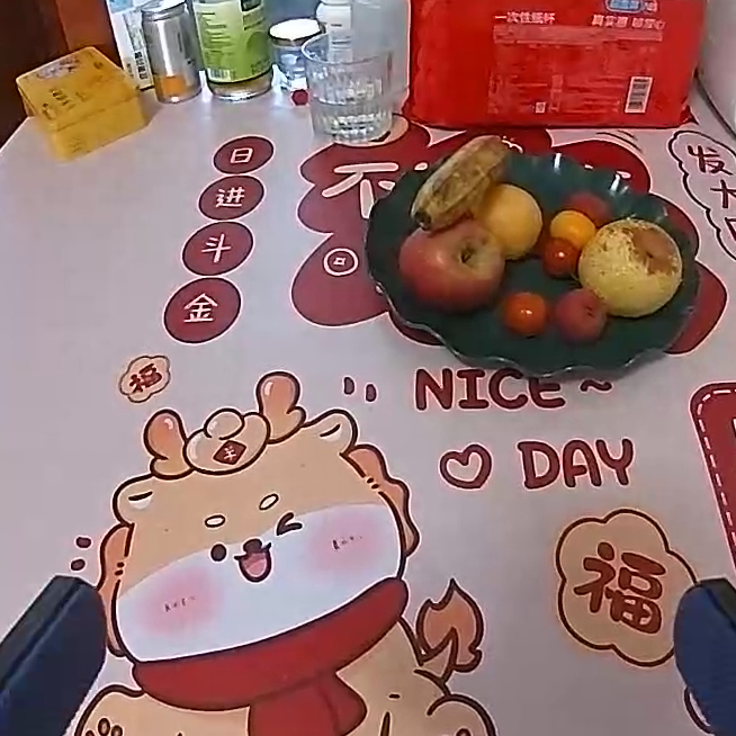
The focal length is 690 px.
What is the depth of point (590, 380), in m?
0.43
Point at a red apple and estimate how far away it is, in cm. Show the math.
Position in the image: (451, 270)
Edges: (402, 279), (504, 257)
Apparent size = sqrt((504 - 402)**2 + (279 - 257)**2) = 104 px
Real size ~ 6.6 cm
Distance from the camera = focal length * real size / apparent size = 690 * 6.6 / 104 = 43.8 cm
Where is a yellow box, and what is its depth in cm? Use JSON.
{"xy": [82, 97], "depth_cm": 61.7}
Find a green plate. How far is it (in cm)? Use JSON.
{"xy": [552, 178], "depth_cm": 53.7}
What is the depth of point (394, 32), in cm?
57.5
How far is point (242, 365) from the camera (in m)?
0.45
